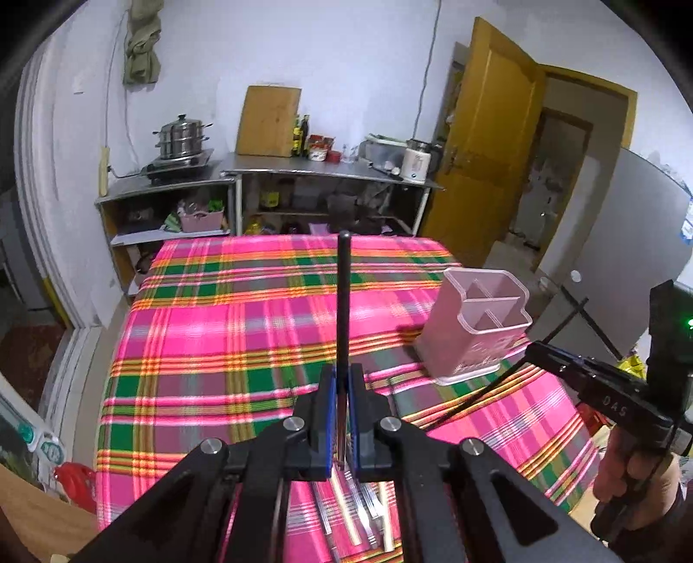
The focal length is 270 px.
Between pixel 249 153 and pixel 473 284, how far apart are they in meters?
1.456

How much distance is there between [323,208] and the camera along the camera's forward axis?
160.4 centimetres

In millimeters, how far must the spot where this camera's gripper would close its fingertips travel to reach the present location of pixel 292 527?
209

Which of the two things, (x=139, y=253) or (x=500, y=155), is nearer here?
(x=139, y=253)

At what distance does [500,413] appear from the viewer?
334 millimetres

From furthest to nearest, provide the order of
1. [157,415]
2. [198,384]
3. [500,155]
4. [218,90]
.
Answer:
1. [500,155]
2. [218,90]
3. [198,384]
4. [157,415]

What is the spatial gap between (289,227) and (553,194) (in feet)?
12.759

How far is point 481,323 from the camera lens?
362 mm

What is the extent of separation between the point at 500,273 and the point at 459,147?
1355mm

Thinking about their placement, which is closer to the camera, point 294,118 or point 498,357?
point 498,357

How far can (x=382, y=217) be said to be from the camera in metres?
1.695

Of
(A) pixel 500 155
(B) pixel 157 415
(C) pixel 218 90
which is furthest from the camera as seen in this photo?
(A) pixel 500 155

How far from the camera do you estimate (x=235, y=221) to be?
46.32 inches

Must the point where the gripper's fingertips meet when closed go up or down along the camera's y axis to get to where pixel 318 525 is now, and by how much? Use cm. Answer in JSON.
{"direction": "down", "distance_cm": 19.2}

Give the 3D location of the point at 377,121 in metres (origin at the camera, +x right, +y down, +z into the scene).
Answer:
(0.219, -1.171, 1.425)

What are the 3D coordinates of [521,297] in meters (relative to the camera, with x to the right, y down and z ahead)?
(0.285, -0.008, 0.360)

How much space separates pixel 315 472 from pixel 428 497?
1.25 inches

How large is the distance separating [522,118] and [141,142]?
2509 mm

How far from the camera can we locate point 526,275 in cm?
247.0

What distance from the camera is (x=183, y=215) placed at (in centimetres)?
105.1

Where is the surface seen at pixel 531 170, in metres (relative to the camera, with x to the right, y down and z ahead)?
(2.523, -1.778, 2.578)

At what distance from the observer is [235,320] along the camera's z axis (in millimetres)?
394

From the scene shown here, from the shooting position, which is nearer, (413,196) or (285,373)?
(285,373)

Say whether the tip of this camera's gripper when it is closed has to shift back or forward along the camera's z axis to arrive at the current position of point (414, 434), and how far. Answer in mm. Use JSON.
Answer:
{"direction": "back", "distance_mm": 59}

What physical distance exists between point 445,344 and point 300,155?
146.7cm

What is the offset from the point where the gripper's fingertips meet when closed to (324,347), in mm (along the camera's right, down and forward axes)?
(-28, 31, 256)

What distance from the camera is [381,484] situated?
24.2cm
